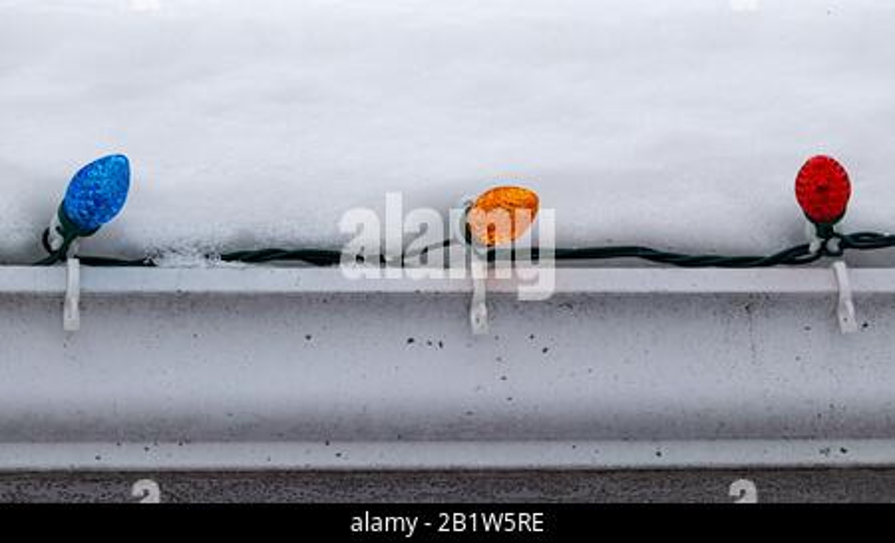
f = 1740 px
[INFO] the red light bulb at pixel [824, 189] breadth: 2.8 cm
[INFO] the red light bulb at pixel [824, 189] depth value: 89.1 cm
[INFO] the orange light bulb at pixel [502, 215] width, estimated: 2.8 cm
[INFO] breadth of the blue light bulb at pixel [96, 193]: 2.8 cm
